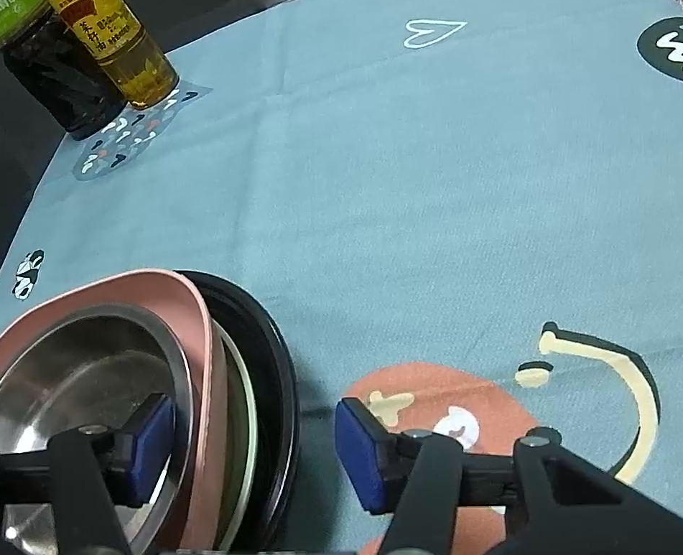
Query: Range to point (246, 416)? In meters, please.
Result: 0.149 metres.
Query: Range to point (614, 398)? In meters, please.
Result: 0.186 metres.
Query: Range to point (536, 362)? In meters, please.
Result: 0.208 metres.
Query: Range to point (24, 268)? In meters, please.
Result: 0.395 metres.
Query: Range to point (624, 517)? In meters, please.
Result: 0.063 metres.
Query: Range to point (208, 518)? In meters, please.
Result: 0.121 metres.
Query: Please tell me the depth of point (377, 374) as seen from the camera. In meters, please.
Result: 0.231 metres.
